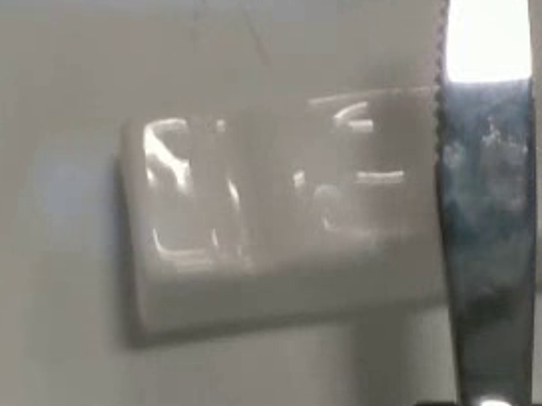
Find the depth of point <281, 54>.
About 25.8 centimeters
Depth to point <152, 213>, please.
About 22.3 centimeters
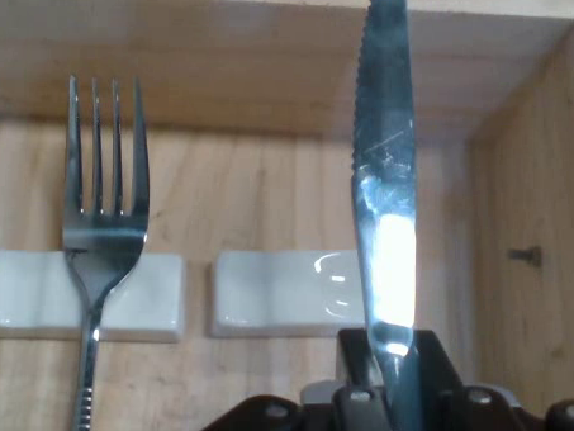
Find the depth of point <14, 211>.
About 31.8 centimeters
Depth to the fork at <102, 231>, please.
About 29.3 centimeters
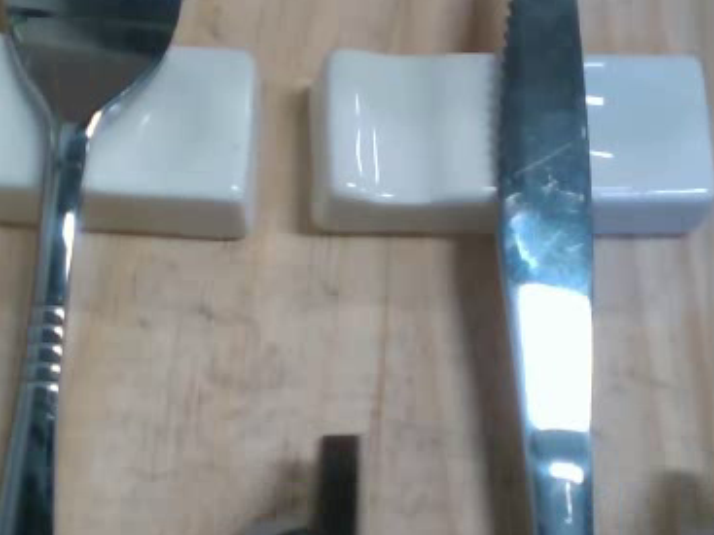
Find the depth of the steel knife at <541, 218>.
About 21.6 centimeters
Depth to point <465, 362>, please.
About 22.3 centimeters
